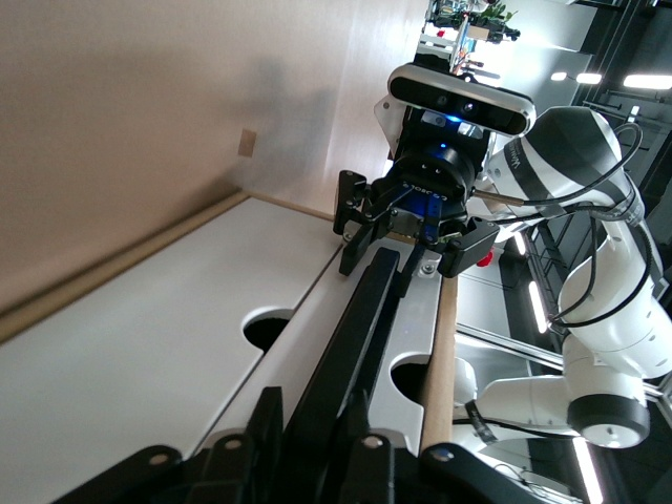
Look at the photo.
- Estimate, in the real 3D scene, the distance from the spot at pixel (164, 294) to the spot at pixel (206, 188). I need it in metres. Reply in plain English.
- Somewhere around 0.120 m.
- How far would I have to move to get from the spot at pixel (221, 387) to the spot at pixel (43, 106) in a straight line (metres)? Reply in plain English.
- That's roughly 0.144 m.
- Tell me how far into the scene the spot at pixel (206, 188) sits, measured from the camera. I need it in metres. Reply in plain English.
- Looks like 0.324 m.
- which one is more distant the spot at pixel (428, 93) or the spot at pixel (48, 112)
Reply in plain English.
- The spot at pixel (428, 93), it's more distant.
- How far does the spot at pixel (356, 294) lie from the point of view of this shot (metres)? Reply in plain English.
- The camera is 0.217 m from the spot at pixel (356, 294).
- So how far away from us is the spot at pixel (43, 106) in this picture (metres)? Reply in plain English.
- Approximately 0.174 m.
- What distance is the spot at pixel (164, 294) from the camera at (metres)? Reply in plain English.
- I'd estimate 0.231 m.
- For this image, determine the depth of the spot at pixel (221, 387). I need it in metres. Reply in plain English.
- Estimated at 0.179 m.
